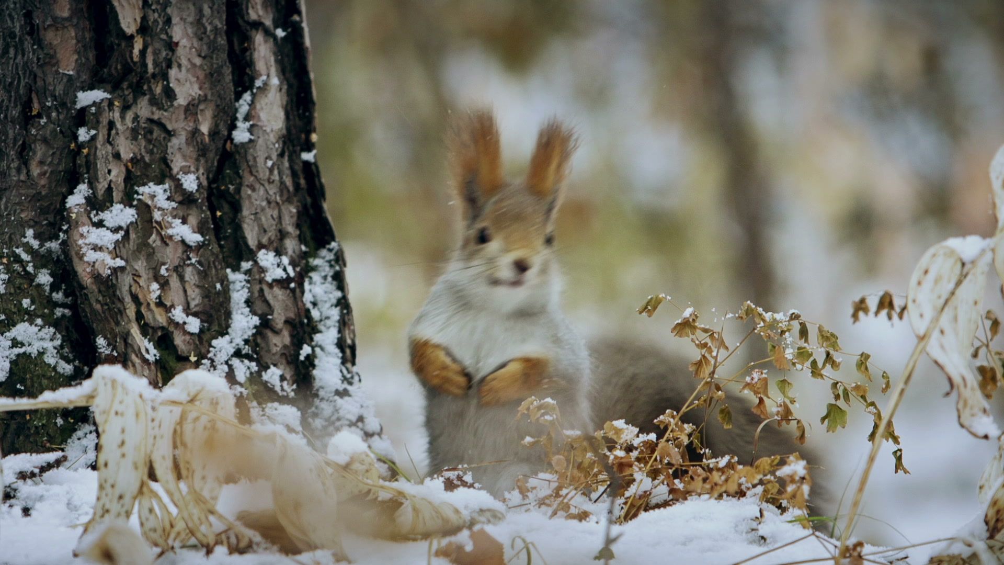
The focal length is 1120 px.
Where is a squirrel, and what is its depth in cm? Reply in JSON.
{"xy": [528, 327], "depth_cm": 62.1}
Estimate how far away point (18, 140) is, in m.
0.56
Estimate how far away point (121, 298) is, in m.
0.56
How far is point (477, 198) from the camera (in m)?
0.64
